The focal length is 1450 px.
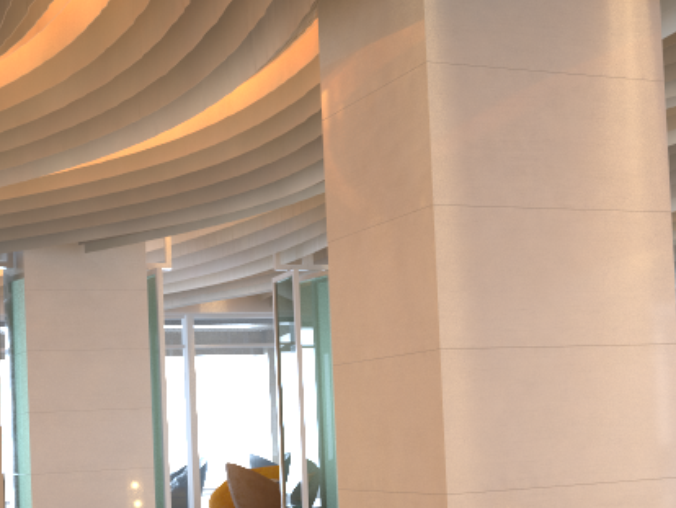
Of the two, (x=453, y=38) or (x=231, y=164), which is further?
(x=231, y=164)

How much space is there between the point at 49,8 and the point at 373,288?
3083mm

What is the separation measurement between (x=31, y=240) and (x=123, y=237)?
0.90 m

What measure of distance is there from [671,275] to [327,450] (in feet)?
34.3

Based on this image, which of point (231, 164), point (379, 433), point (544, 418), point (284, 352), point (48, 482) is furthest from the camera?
point (284, 352)

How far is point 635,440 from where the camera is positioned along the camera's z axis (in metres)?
6.52

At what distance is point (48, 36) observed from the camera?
30.6 feet

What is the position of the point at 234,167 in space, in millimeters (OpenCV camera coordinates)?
(-837, -703, 12170)

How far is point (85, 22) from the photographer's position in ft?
28.4

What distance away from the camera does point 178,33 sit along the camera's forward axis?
8.42 meters

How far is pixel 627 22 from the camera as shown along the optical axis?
6784 millimetres

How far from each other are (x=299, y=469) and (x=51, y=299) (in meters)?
3.40

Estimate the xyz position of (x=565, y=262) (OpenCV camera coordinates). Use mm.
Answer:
(1028, 35, 6497)

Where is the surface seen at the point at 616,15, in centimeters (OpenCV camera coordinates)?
(130, -112, 676)

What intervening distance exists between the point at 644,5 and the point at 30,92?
183 inches

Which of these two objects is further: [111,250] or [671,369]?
[111,250]

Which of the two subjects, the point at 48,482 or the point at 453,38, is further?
the point at 48,482

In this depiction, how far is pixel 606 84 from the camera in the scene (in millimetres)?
6698

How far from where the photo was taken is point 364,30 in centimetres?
699

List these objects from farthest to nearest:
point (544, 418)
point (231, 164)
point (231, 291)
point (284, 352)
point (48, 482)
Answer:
point (231, 291)
point (284, 352)
point (48, 482)
point (231, 164)
point (544, 418)

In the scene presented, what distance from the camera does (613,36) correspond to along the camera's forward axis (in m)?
6.74

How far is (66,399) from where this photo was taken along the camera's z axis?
1519 cm

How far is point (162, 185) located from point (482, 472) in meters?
7.36
